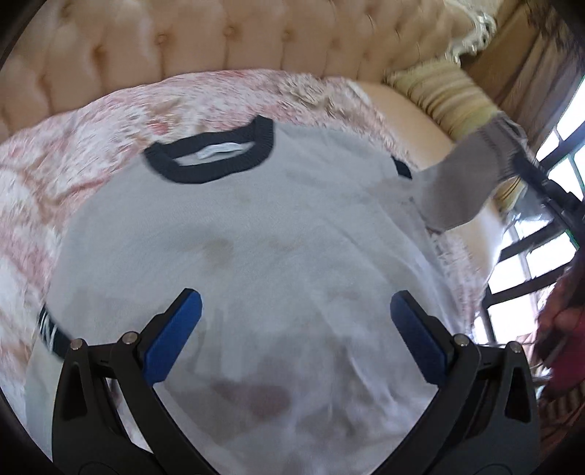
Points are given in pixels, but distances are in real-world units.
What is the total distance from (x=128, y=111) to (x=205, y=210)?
8.84 inches

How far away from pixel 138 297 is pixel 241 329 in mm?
78

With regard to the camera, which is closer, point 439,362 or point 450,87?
point 439,362

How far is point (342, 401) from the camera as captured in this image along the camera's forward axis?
0.141 meters

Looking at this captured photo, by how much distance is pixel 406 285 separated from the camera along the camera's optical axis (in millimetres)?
204

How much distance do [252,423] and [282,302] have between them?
9.7cm

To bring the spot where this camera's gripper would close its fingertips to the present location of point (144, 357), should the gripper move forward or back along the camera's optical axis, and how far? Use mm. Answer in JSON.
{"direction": "back", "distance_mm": 74}

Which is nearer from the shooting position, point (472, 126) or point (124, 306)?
point (124, 306)

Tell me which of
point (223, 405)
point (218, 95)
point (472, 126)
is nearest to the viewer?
point (223, 405)

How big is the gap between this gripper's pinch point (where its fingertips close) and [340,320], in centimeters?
6.7

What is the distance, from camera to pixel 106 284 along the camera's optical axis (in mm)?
120

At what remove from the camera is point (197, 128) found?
0.739 feet

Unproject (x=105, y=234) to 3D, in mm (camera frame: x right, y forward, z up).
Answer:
(-154, 135, -2)

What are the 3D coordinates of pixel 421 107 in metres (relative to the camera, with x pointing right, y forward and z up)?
(0.409, 0.571, 0.405)

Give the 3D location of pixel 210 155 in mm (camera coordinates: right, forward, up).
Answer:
(-85, 205, 76)

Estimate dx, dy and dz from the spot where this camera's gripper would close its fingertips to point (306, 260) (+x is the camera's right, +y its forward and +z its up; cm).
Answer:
(0.9, 5.5, 1.2)

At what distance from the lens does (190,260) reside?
154mm

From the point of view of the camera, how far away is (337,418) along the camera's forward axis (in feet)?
0.436

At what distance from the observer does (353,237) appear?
0.211m

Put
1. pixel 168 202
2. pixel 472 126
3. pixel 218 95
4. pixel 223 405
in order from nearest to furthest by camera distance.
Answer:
pixel 223 405
pixel 168 202
pixel 218 95
pixel 472 126

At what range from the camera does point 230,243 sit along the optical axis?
0.562ft

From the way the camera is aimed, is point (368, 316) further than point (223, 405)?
Yes

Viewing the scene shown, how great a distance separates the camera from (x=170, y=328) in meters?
0.076

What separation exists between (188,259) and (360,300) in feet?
0.477

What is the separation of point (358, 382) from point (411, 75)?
816 millimetres

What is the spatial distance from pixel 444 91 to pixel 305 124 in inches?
22.71

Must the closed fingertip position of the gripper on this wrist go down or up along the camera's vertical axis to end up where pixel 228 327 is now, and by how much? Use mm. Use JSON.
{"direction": "down", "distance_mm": 31}
